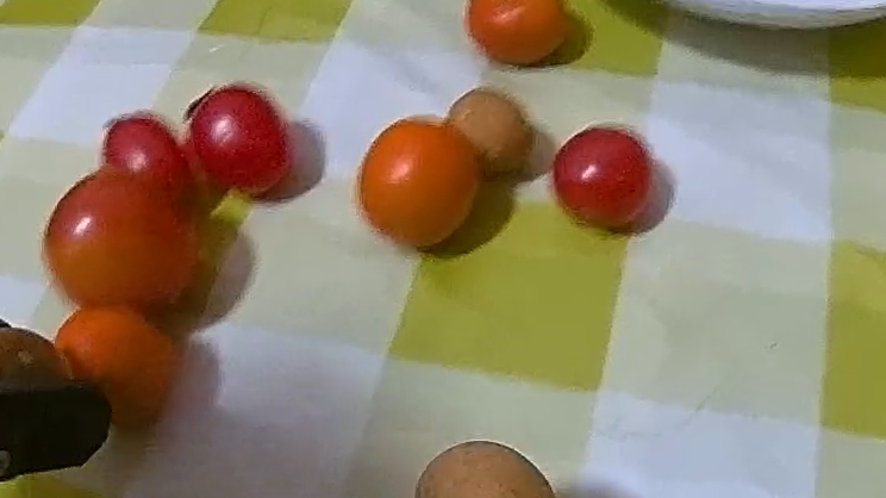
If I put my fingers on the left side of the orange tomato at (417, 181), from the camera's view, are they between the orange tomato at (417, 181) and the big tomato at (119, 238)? yes
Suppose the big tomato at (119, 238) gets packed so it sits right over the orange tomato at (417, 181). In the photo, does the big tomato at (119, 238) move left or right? right
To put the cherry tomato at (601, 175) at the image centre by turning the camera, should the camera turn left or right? right
